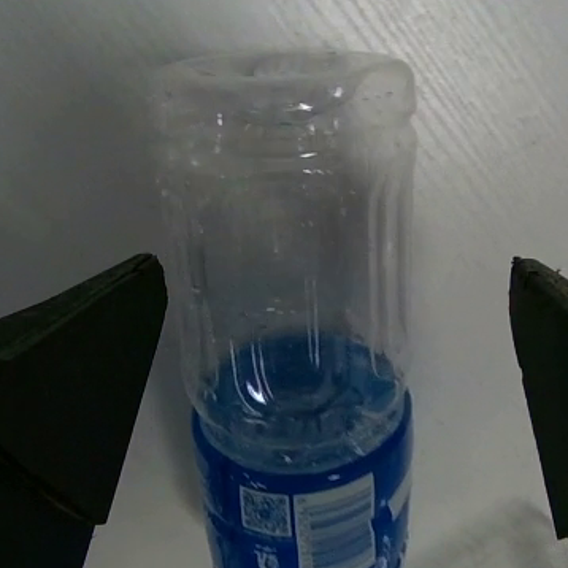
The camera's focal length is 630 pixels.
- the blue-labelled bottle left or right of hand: left
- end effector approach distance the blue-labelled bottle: 0.051 m
